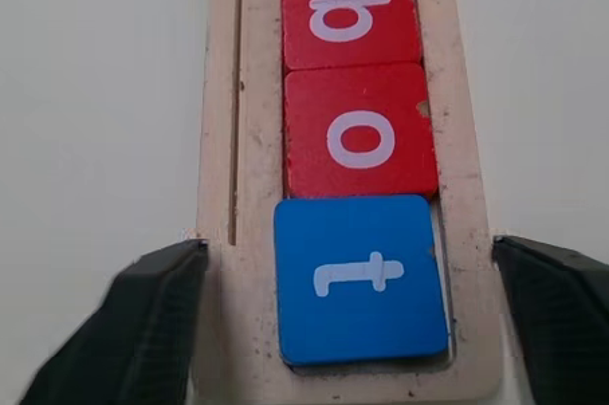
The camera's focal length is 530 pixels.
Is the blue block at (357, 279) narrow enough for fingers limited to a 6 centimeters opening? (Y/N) Y
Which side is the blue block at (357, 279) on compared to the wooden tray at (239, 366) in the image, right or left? right
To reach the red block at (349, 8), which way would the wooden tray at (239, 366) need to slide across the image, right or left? right
